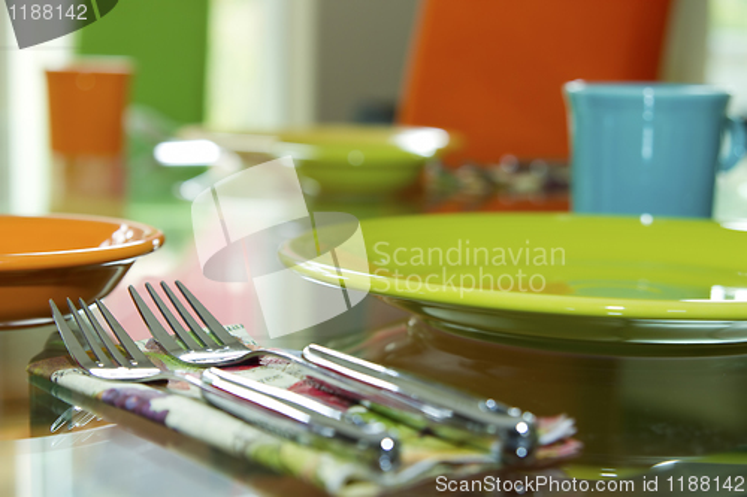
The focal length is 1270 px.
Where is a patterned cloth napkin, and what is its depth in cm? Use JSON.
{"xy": [284, 451], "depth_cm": 39.8}
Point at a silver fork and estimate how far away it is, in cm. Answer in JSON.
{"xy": [356, 382], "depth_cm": 44.3}
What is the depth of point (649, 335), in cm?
50.8
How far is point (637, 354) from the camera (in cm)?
55.1
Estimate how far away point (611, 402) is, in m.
0.50
